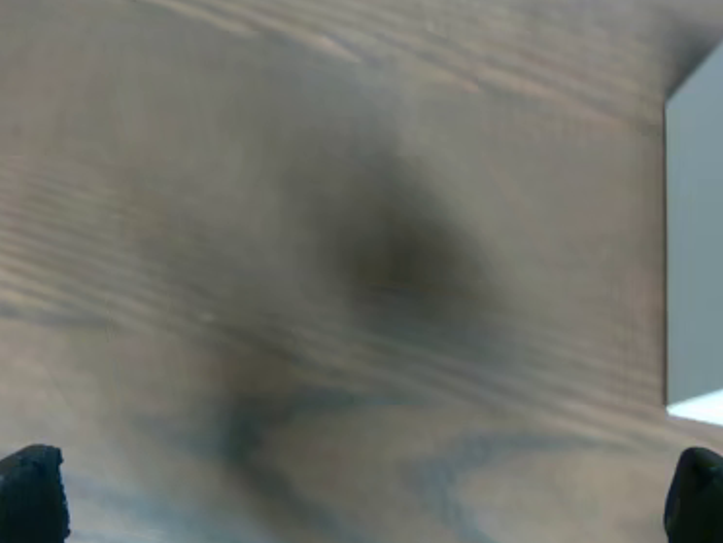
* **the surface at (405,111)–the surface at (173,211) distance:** 13.7 centimeters
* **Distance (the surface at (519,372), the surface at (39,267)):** 23.3 centimeters
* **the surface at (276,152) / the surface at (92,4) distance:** 14.2 centimeters
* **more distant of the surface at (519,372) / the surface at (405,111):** the surface at (405,111)
